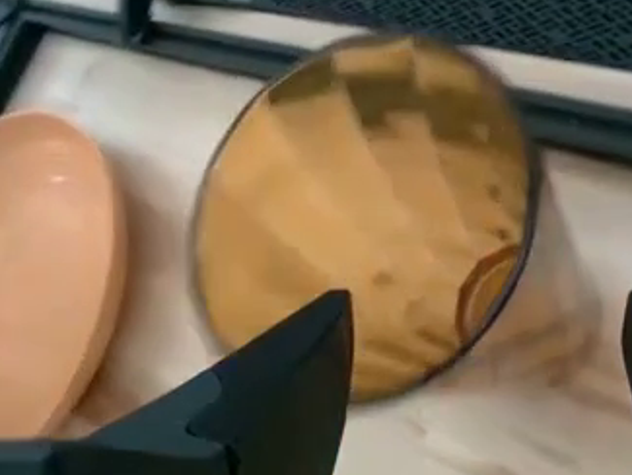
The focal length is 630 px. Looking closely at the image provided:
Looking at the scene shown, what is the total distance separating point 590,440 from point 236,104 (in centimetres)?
27.9

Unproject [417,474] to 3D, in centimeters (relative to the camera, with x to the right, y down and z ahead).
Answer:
(4.5, 10.3, 27.5)

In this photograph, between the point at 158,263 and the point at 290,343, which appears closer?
the point at 290,343

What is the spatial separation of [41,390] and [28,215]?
0.13 meters

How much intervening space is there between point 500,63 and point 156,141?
0.774 feet

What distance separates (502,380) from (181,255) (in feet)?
0.68

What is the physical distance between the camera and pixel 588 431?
240 millimetres

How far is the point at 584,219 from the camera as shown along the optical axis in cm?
26.2

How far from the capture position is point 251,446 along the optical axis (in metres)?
0.07

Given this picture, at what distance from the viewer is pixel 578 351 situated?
0.819ft

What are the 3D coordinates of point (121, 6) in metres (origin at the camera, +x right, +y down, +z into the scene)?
(-0.127, -0.154, 0.442)

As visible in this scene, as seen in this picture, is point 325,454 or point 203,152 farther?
point 203,152

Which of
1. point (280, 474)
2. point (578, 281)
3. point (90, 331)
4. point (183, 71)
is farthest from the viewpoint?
point (183, 71)

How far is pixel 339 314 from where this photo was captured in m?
0.10

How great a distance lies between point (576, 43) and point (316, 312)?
0.58 metres

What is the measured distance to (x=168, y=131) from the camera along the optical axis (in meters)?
0.43

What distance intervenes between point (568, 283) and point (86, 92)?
38.1cm

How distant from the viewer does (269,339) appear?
0.09 meters

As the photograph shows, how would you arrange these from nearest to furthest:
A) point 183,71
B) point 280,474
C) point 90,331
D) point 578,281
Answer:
point 280,474, point 578,281, point 90,331, point 183,71

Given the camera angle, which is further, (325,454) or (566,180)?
(566,180)

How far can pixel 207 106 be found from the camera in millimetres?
416

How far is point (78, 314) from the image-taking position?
0.42 metres

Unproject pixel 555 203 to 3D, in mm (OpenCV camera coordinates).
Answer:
(108, -15, 271)
